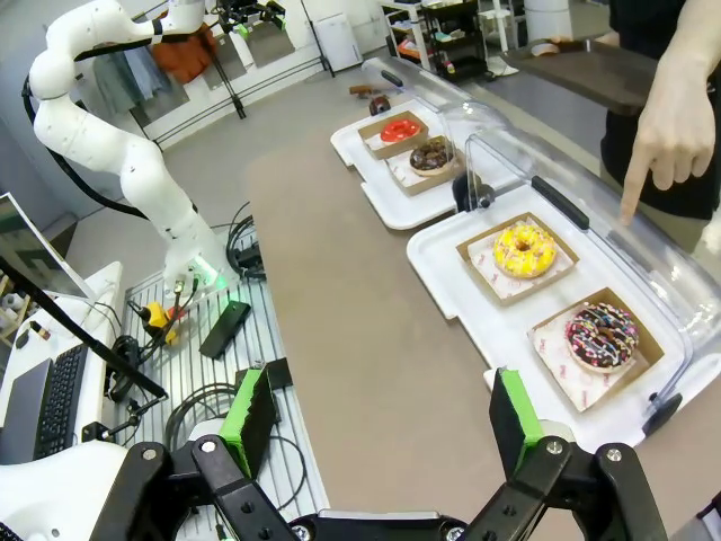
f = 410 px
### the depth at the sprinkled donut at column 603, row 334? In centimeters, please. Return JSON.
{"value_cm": 45.0}

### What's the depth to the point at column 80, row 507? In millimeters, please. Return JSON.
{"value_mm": 252}

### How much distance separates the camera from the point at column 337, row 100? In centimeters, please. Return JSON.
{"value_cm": 328.2}

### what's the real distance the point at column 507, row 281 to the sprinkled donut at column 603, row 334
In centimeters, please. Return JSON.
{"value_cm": 17.2}

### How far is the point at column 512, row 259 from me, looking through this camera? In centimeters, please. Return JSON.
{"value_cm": 57.3}

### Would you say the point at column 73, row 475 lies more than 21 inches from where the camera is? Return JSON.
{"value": false}

